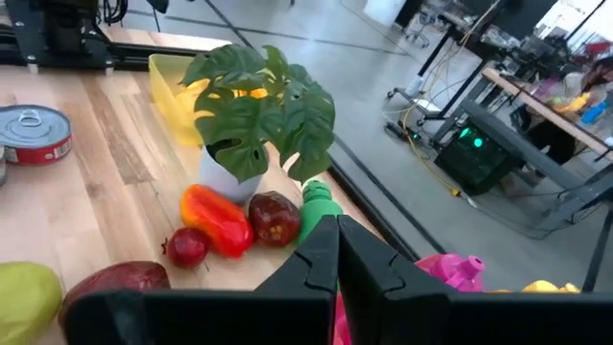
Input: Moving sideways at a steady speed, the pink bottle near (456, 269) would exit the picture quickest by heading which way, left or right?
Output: Right
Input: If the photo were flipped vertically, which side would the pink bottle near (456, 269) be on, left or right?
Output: Right
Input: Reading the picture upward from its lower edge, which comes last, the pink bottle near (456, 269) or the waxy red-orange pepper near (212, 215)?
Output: The waxy red-orange pepper
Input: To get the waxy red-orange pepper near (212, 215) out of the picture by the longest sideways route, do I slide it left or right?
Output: Right
